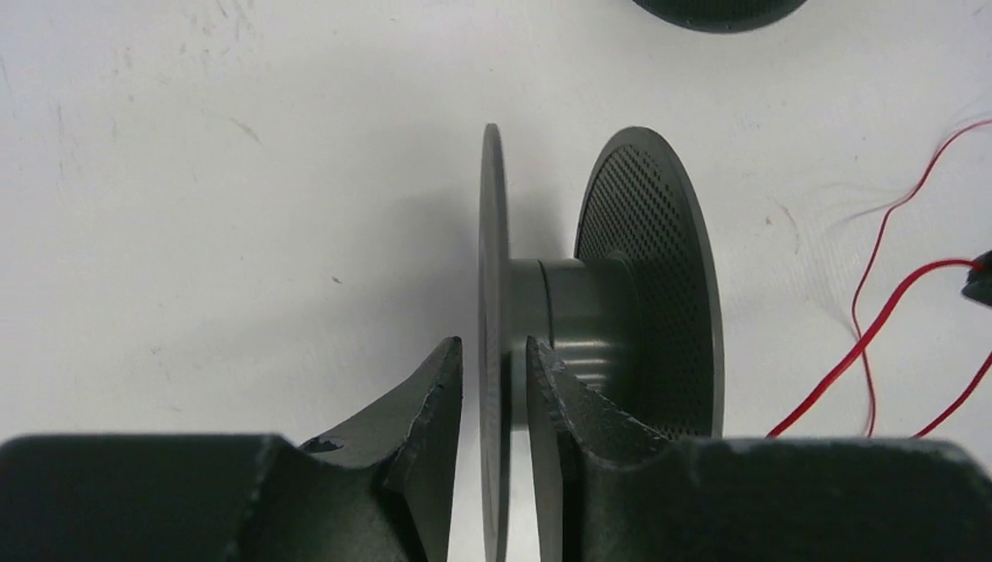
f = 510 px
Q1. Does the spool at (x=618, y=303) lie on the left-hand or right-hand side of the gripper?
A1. Right

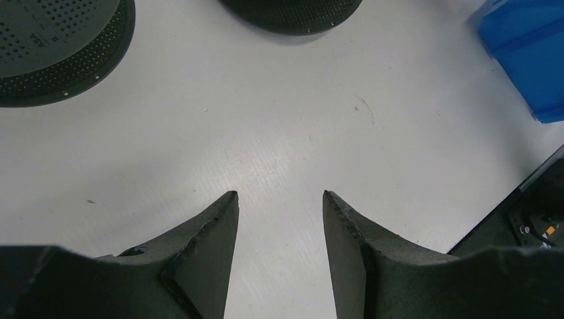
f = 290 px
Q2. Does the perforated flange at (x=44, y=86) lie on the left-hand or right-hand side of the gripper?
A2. Left

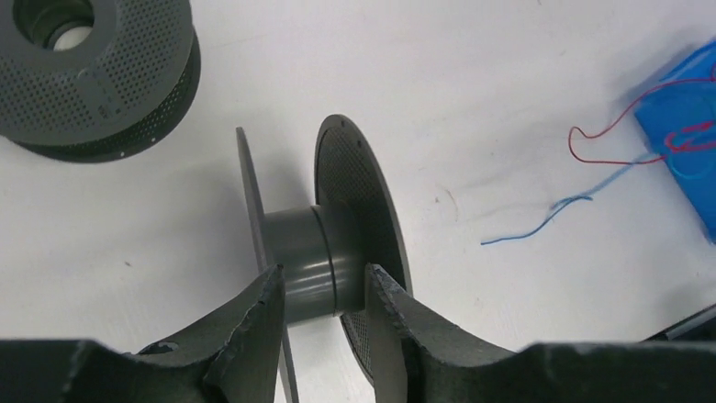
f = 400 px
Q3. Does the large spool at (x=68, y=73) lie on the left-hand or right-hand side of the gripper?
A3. Left

